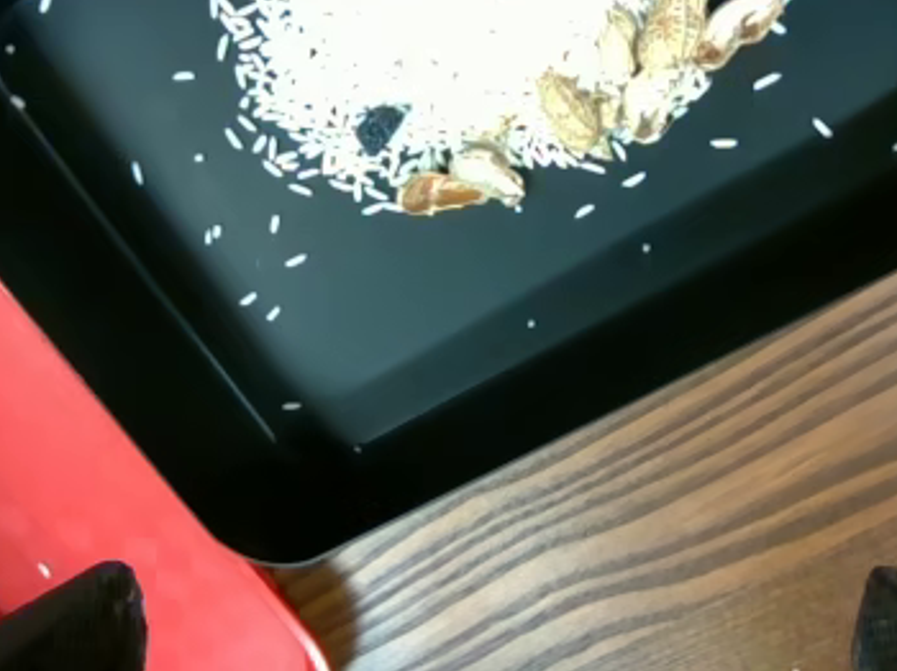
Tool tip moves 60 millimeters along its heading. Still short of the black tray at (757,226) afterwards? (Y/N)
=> Y
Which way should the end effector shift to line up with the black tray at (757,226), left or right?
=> right
